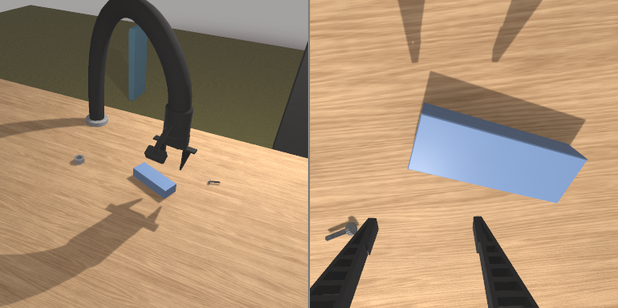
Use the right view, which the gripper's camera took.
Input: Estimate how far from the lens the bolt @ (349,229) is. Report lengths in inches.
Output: About 8.7 inches.
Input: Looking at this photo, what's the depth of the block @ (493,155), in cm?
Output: 17.2 centimetres, roughly.
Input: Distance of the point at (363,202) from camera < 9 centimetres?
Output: No.
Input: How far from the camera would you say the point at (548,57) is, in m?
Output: The point at (548,57) sits about 0.173 metres away.
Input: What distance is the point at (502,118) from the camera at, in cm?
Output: I'd say 19.3 centimetres.
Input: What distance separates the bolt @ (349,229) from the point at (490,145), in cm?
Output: They're about 18.2 centimetres apart.
